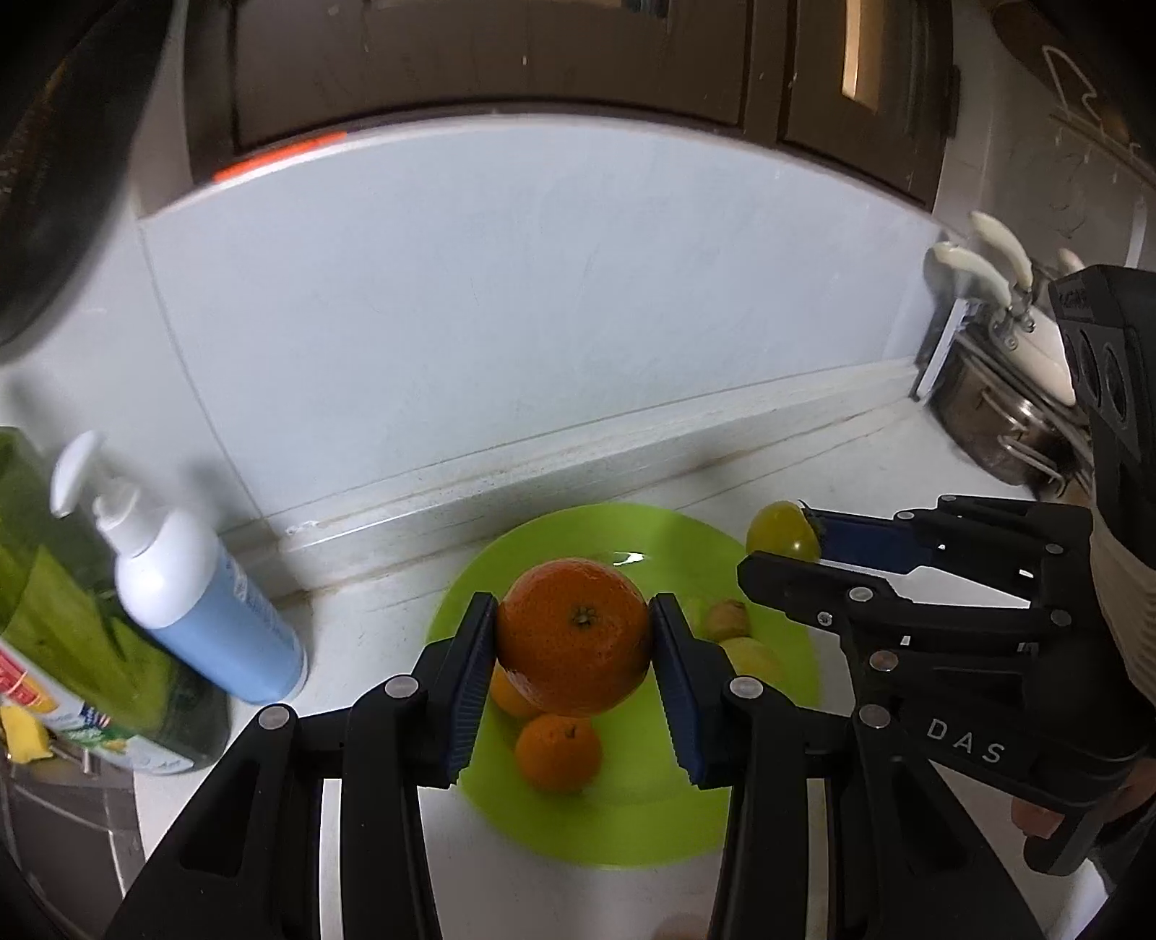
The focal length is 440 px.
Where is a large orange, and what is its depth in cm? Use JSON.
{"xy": [571, 621], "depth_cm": 9.8}
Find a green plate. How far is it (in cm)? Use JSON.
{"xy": [640, 814], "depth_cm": 17.1}
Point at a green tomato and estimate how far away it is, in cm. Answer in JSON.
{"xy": [780, 530], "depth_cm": 13.8}
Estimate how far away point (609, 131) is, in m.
0.160
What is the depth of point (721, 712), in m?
0.073
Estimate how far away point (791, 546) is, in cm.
13.4
